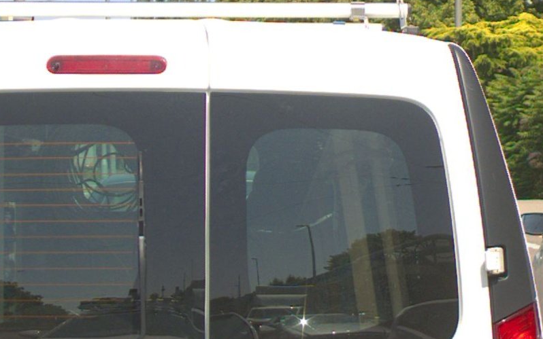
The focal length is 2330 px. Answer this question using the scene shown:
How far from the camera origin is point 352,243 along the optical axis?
4.93m

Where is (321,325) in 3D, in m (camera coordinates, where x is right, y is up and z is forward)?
(0.09, -0.30, 4.42)

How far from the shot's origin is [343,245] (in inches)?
204

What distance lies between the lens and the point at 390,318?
4.55m

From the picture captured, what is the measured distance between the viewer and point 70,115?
4430 millimetres

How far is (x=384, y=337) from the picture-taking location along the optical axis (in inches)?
184

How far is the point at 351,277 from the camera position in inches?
193

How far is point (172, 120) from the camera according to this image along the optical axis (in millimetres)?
4485

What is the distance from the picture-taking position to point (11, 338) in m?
4.46

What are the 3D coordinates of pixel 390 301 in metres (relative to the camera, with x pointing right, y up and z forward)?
(0.24, -0.26, 4.61)

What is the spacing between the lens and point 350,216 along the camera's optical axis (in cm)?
487

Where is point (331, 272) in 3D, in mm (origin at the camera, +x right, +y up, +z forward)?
(139, -236, 5369)
